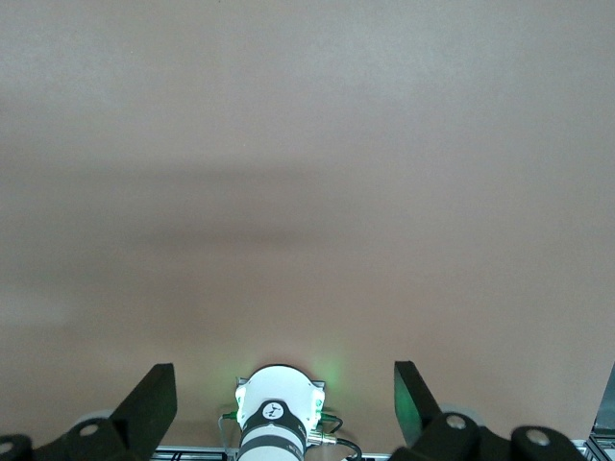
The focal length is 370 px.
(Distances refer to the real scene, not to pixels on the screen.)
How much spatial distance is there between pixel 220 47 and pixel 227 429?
2.534ft

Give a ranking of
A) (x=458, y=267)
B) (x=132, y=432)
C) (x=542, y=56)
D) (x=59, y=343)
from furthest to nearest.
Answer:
(x=59, y=343)
(x=458, y=267)
(x=542, y=56)
(x=132, y=432)

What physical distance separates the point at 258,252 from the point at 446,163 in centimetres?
36.9

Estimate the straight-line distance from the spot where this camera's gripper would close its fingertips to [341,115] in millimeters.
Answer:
516

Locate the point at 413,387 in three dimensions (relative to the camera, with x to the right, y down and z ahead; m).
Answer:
(0.035, 0.052, 0.124)

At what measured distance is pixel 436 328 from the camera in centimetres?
73.8

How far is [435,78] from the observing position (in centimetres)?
58.6

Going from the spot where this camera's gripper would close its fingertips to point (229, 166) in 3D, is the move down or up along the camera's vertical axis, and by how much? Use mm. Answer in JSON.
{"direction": "up", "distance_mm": 173}

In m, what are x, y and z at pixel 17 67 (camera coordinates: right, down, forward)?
(-0.479, -0.270, 0.605)

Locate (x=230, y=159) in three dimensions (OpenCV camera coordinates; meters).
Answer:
(-0.138, -0.125, 0.642)

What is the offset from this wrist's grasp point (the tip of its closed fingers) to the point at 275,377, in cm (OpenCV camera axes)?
(-5.9, 23.6, 58.6)

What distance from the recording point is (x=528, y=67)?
576 millimetres

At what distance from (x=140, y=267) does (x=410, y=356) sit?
0.569m

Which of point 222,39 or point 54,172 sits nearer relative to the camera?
point 222,39

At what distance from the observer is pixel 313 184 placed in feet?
2.135

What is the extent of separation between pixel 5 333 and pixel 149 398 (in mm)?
894

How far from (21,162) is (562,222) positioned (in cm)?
97.1

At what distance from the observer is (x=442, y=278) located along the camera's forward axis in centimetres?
70.0

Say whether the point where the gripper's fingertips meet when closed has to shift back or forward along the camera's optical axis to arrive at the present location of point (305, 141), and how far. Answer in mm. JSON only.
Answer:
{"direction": "forward", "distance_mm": 463}

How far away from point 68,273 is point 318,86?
0.597 metres

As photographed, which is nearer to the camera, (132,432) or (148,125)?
(132,432)

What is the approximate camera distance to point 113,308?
75.1cm

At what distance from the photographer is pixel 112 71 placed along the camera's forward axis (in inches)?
23.66

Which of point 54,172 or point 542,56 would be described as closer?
point 542,56

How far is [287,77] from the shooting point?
0.594 meters

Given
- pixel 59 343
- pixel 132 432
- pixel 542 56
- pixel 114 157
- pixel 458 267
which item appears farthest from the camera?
pixel 59 343

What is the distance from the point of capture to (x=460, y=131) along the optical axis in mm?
612
